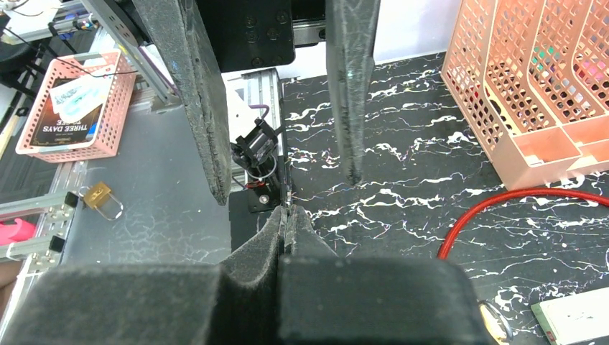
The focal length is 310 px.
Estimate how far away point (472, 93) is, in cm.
61.9
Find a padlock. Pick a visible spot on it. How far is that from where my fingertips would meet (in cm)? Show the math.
Where the fingertips would meet: at (288, 212), depth: about 14.9 cm
Padlock: at (98, 194), depth: about 70.5 cm
Forward = object depth - fingertip depth = 70.5 - 14.9 = 55.6 cm
Right of the fingertips: about -46.5 cm
Down from the fingertips: about 2.5 cm
Distance = sqrt(forward^2 + right^2 + down^2) = sqrt(55.6^2 + (-46.5)^2 + 2.5^2) = 72.5 cm
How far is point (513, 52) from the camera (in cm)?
59.5
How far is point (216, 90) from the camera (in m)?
0.122
